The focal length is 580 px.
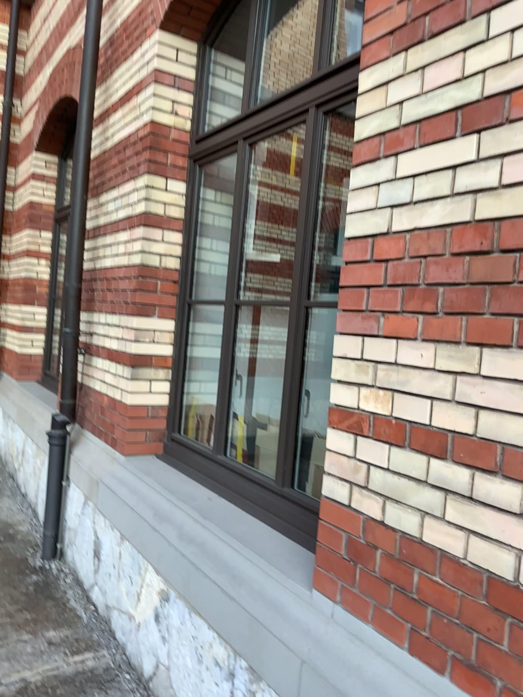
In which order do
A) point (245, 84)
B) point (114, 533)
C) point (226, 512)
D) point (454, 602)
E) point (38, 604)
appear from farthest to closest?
point (245, 84) > point (38, 604) > point (114, 533) > point (226, 512) > point (454, 602)

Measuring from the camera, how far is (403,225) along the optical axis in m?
1.52

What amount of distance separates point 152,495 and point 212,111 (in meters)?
2.18

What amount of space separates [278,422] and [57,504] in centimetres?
194

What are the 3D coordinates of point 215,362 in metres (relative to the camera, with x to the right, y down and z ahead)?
(-0.26, 0.12, 3.30)

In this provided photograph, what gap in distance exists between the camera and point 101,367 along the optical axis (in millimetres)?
3504

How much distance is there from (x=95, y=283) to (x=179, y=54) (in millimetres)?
1425

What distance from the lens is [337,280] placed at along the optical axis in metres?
1.74

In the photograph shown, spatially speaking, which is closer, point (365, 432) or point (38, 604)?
point (365, 432)

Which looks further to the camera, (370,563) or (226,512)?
(226,512)

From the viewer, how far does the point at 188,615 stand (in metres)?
2.31

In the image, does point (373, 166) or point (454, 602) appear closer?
point (454, 602)

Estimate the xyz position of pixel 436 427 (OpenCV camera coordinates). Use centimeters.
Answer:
(42, 21, 139)

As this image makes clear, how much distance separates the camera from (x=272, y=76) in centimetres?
350

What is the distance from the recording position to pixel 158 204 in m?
3.25

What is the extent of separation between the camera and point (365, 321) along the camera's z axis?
1.64 m

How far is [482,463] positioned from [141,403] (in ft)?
7.54

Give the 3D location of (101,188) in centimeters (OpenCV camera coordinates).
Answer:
(-102, -98, 369)

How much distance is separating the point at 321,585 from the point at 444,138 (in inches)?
50.4

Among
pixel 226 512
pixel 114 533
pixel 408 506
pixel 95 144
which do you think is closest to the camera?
pixel 408 506

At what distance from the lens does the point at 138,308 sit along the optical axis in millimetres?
3283

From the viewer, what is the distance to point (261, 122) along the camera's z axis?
8.47ft

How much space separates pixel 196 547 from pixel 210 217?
1861 mm
